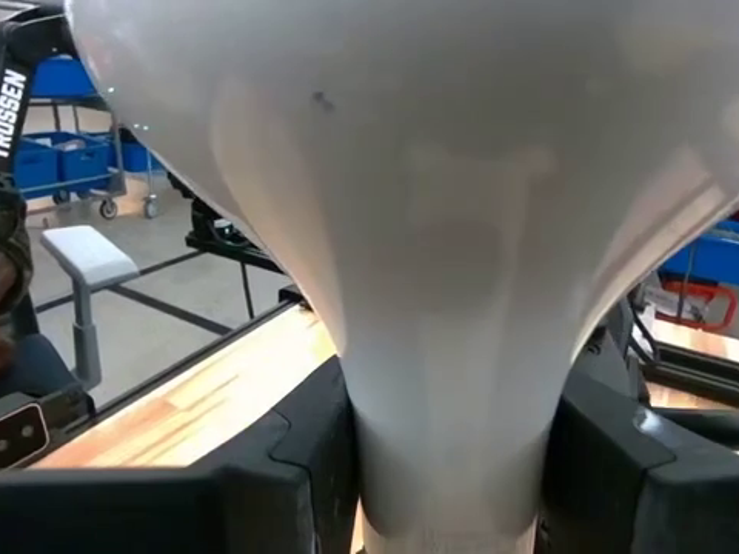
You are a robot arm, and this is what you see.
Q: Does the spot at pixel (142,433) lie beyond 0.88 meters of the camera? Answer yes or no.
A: no
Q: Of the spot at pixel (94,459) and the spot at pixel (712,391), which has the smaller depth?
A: the spot at pixel (94,459)
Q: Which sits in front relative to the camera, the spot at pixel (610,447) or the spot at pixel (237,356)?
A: the spot at pixel (610,447)
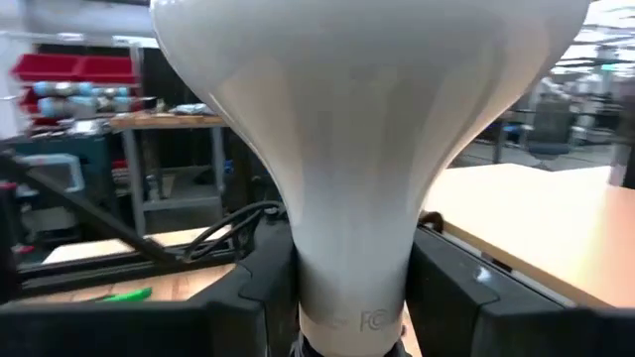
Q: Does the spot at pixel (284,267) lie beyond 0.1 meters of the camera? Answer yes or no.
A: no
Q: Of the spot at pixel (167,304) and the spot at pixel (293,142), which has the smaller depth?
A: the spot at pixel (167,304)
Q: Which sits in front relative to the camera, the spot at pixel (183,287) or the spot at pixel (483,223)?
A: the spot at pixel (183,287)
